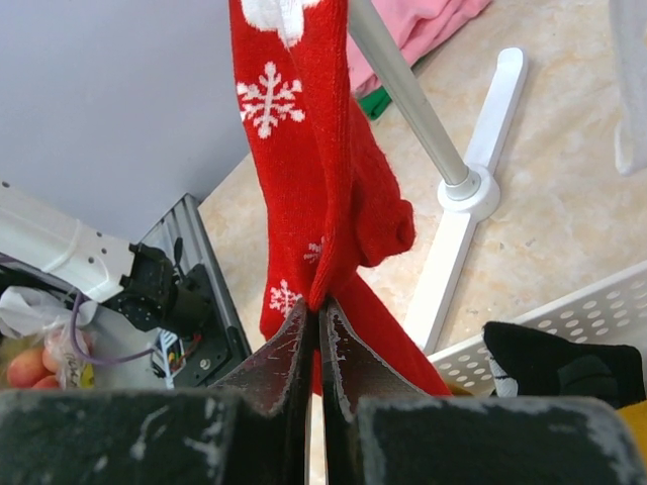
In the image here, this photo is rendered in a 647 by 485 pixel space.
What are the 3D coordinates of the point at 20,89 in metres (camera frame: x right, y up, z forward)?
(-0.449, 0.227, 0.650)

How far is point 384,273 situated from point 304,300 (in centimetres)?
35.0

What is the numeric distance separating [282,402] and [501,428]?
4.0cm

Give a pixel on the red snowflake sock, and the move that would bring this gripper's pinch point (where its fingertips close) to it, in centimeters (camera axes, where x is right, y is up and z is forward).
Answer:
(306, 152), offset (-0.4, 4.9, -1.4)

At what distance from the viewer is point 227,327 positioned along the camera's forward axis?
0.578 metres

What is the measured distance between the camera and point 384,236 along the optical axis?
138 mm

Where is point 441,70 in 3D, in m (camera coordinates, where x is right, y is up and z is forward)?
(0.157, 0.229, 0.579)

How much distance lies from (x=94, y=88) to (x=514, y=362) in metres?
0.708

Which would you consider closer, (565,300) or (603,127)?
(565,300)

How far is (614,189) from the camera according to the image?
37.1 cm

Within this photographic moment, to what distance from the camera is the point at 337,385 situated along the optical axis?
7.7 centimetres

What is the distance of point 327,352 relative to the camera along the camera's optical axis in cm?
9.6

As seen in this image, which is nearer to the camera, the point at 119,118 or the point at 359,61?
the point at 359,61

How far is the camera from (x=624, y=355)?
26.3 cm

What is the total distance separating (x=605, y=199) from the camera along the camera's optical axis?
371 millimetres

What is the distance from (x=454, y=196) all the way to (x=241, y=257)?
0.340 meters

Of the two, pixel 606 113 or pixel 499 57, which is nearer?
pixel 606 113

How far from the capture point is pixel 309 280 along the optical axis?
14.0 centimetres
